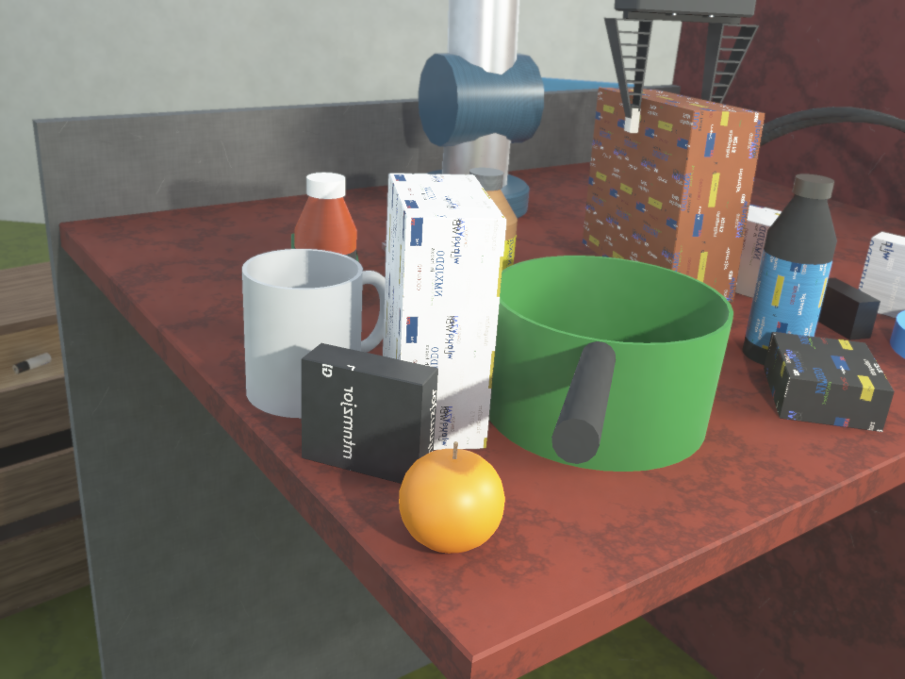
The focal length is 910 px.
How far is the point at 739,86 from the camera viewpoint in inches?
56.04

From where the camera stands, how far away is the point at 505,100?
1.075 metres

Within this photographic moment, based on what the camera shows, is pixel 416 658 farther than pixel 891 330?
Yes

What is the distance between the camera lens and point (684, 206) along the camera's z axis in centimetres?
73.7

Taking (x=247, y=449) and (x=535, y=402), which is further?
(x=247, y=449)

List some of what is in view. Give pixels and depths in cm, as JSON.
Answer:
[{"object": "box", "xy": [673, 184], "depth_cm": 74.8}]

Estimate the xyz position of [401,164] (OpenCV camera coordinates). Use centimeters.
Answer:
(-7.1, -24.0, 125.3)

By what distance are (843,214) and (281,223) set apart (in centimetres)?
76.7

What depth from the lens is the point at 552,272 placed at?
72.1 centimetres

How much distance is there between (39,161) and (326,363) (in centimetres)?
60.3

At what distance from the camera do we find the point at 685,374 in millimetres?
592

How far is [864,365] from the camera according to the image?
710 millimetres

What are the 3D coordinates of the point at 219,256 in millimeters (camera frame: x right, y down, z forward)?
(-243, -87, 951)

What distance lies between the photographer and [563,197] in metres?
1.250

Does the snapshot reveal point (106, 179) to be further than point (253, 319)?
Yes

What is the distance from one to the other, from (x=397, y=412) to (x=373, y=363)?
0.114 ft

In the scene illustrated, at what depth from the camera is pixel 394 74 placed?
3.537m

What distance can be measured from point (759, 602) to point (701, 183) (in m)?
1.090
